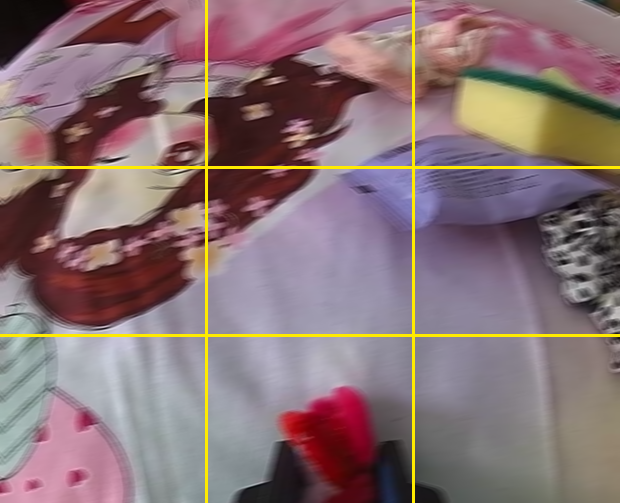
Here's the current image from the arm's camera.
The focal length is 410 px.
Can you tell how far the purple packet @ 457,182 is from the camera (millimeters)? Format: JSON {"value_mm": 138}
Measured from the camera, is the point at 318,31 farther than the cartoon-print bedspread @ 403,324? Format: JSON {"value": true}
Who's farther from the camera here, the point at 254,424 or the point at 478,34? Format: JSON {"value": "point at 478,34"}
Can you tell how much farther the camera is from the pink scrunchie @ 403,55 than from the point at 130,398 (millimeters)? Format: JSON {"value_mm": 68}
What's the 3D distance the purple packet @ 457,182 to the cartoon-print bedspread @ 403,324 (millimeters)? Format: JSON {"value_mm": 53}
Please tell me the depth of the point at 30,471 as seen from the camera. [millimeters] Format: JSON {"value_mm": 111}
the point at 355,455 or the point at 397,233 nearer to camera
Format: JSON {"value": "point at 355,455"}
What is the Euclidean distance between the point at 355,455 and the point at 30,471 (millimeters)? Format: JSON {"value_mm": 121}
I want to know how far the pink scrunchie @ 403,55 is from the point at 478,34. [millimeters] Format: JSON {"value_mm": 54}
